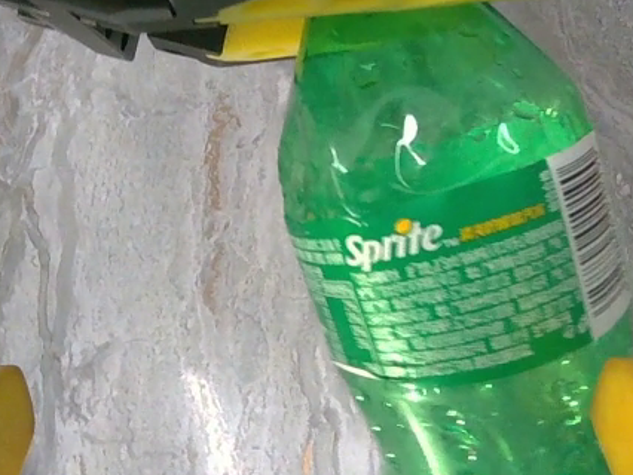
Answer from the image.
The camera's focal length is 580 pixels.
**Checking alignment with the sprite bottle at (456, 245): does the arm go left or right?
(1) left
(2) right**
(2) right

